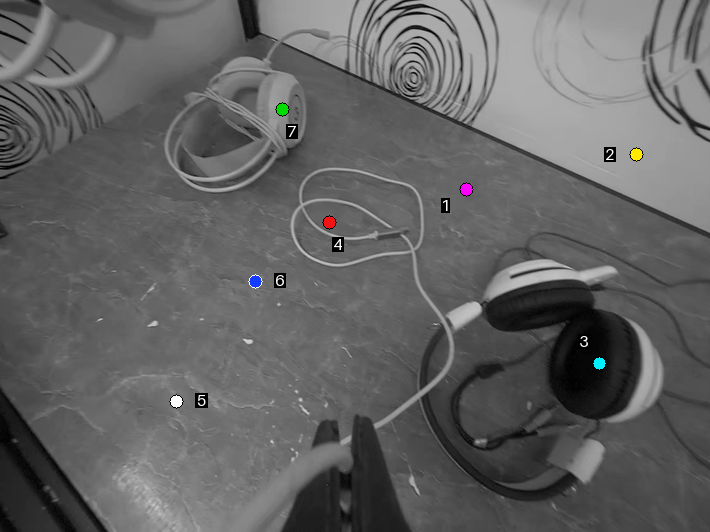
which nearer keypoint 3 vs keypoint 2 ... keypoint 3
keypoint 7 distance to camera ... 0.432 m
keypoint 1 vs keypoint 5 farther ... keypoint 1
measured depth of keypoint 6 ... 0.383 m
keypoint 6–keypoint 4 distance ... 0.132 m
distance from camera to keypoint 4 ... 0.437 m
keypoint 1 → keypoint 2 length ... 0.271 m
